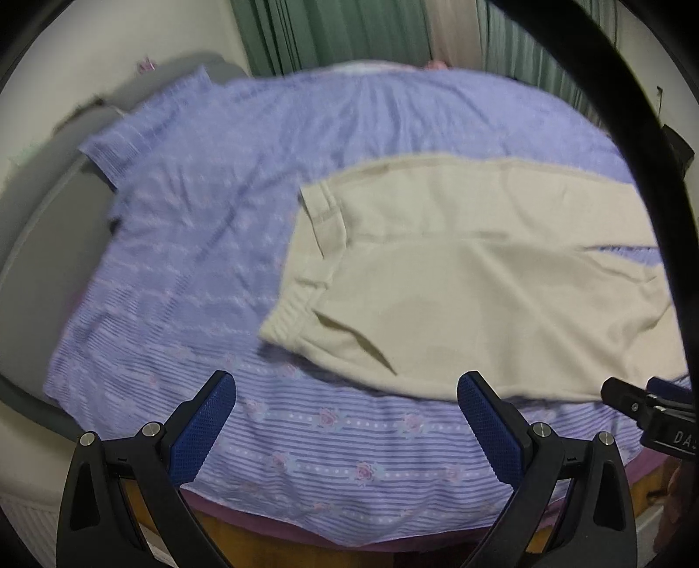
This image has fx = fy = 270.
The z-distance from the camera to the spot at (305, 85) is 35.5 in.
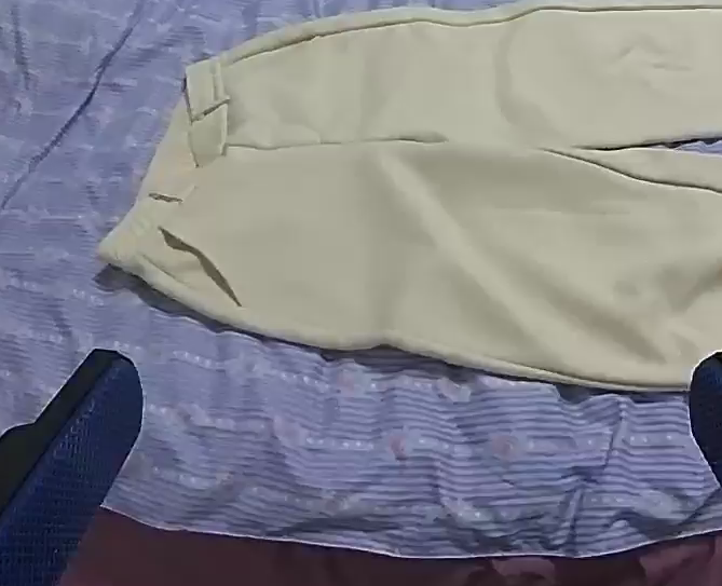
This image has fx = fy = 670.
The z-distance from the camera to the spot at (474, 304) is 20.2 in.
